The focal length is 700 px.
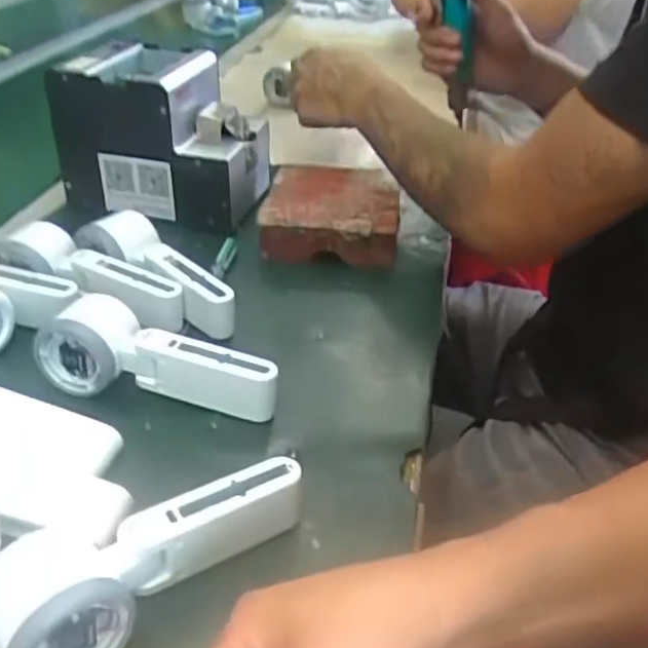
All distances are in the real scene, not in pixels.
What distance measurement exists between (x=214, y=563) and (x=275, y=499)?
0.047m

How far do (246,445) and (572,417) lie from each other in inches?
14.99

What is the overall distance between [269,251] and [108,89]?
0.682 ft

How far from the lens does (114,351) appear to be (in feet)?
1.607

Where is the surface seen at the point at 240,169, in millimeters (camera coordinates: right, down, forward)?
(-87, -162, 736)

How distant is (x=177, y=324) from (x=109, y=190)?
0.690 feet

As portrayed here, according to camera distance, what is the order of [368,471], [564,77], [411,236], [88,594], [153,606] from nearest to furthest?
1. [88,594]
2. [153,606]
3. [368,471]
4. [411,236]
5. [564,77]

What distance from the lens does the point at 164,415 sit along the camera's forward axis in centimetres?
48.5

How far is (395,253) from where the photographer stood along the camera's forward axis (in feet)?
2.155

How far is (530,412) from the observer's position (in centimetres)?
71.3

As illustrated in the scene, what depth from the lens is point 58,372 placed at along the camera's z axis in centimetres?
49.5

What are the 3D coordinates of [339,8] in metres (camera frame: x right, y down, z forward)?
(0.042, -0.856, 1.889)

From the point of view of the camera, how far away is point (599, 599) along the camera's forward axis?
301mm

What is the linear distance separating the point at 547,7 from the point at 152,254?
74.2 centimetres

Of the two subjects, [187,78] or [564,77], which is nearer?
[187,78]

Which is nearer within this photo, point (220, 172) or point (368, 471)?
point (368, 471)

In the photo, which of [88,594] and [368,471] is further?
[368,471]

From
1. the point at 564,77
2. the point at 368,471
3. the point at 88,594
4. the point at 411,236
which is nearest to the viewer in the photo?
the point at 88,594

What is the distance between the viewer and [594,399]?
27.23 inches

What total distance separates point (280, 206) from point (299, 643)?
472 mm

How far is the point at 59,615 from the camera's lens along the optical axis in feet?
1.002

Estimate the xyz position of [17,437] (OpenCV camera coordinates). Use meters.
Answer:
(-0.186, 0.069, 0.429)

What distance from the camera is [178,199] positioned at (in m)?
0.703
